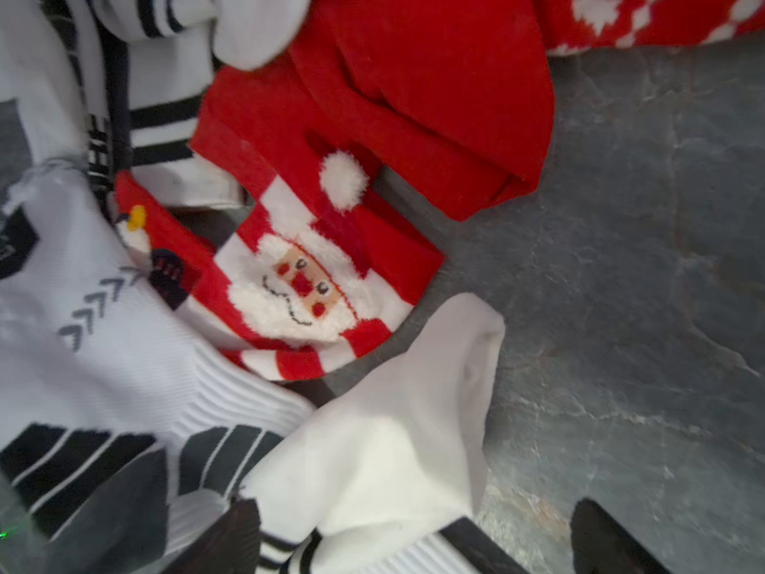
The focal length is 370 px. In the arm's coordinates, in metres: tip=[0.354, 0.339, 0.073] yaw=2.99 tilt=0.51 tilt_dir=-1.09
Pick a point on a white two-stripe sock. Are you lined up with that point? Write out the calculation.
White two-stripe sock: at (394, 429)
Going straight down, the gripper lands at: (437, 479)
Offset right in the picture ≈ -0.014 m
Offset up in the picture ≈ 0.014 m
Picture right, in the arm's axes = (cos(yaw), sin(yaw)) = (cos(2.99), sin(2.99)) = (-0.989, 0.151)
Picture up, in the arm's axes = (-sin(yaw), cos(yaw)) = (-0.151, -0.989)
Move = offset right × picture right + offset up × picture up = -0.014 × (-0.989, 0.151) + 0.014 × (-0.151, -0.989) = (0.012, -0.016) m
New position = tip + move = (0.354, 0.339) + (0.012, -0.016) = (0.366, 0.323) m
Distance to move = √(0.012² + (-0.016)²) = 0.02000 m
Lined up (within 0.02 m)? 0.02000 ≥ 0.02, so no
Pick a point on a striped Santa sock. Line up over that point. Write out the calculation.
Striped Santa sock: at (304, 288)
Going straight down, the gripper lands at: (437, 479)
Offset right in the picture ≈ -0.062 m
Offset up in the picture ≈ 0.058 m
Picture right, in the arm's axes = (cos(yaw), sin(yaw)) = (cos(2.99), sin(2.99)) = (-0.989, 0.151)
Picture up, in the arm's axes = (-sin(yaw), cos(yaw)) = (-0.151, -0.989)
Move = offset right × picture right + offset up × picture up = -0.062 × (-0.989, 0.151) + 0.058 × (-0.151, -0.989) = (0.053, -0.067) m
New position = tip + move = (0.354, 0.339) + (0.053, -0.067) = (0.407, 0.272) m
Distance to move = √(0.053² + (-0.067)²) = 0.085 m
Already lined up (within 0.02 m)? 0.085 ≥ 0.02, so no
